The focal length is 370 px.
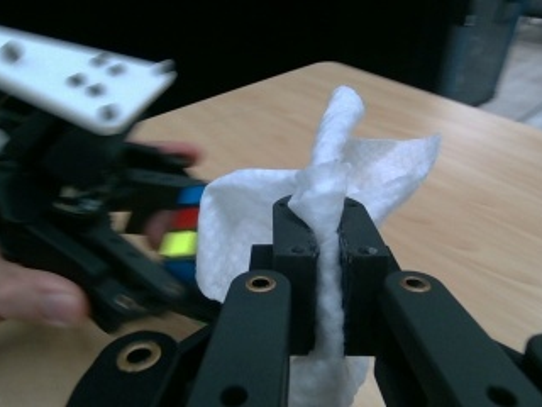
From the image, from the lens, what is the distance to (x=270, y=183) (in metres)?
0.12

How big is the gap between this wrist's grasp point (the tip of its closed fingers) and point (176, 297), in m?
0.08

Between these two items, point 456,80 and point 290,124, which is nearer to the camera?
point 290,124

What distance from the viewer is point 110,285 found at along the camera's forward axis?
15.9cm

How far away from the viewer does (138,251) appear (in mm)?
170

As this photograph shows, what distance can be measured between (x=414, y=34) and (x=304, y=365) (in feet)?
4.71

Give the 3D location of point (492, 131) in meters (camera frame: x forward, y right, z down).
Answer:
(0.439, 0.271, -0.088)

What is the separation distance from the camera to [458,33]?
128.7cm

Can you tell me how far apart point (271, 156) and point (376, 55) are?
1174 millimetres

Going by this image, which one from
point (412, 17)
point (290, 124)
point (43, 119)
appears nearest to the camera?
point (43, 119)

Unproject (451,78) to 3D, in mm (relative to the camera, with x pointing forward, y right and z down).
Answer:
(1452, 729, -503)

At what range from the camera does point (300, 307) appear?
7.8 cm

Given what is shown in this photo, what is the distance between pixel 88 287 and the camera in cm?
15.7

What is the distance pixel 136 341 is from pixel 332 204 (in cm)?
5.4

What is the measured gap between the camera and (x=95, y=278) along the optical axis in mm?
155

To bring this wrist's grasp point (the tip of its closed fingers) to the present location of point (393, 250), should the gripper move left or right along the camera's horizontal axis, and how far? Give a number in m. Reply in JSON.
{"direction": "right", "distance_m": 0.088}

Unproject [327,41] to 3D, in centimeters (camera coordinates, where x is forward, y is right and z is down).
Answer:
(144.1, 22.5, -63.9)

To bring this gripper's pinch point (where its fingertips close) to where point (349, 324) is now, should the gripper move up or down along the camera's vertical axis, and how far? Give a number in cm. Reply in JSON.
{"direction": "down", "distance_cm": 1.9}

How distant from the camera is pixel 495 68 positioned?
1.70 meters

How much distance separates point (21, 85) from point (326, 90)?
0.48 m

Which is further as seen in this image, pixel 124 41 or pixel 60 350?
pixel 124 41

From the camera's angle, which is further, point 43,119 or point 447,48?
point 447,48

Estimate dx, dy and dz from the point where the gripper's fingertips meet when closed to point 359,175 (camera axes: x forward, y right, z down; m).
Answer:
(0.013, 0.017, -0.016)

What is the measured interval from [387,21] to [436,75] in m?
0.28

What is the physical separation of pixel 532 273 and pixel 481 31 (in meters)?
1.62

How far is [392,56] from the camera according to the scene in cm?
136.1

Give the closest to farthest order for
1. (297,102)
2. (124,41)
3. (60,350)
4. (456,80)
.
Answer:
(60,350) < (297,102) < (124,41) < (456,80)
